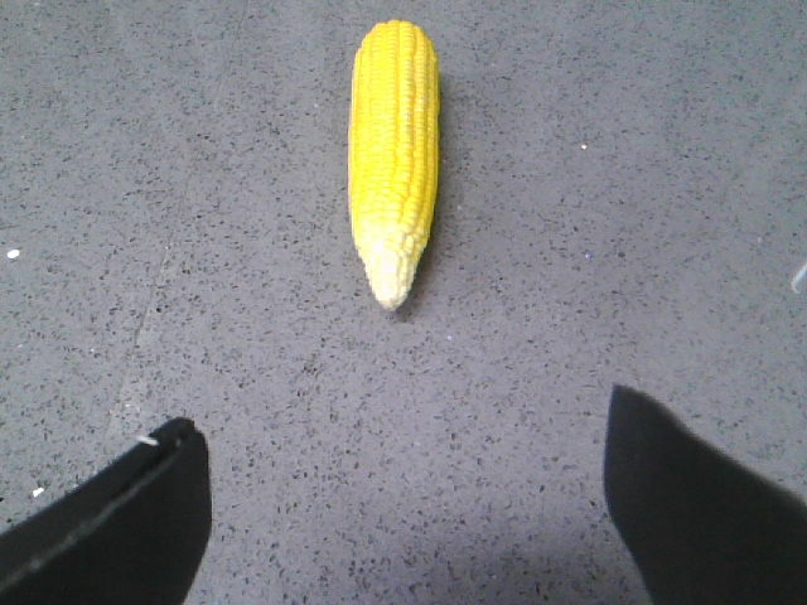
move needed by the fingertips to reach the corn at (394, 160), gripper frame Left by 0.7 cm, up by 2.3 cm, forward by 20.7 cm.
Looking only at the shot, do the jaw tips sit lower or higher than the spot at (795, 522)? Higher.
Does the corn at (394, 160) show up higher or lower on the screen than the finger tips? Higher.
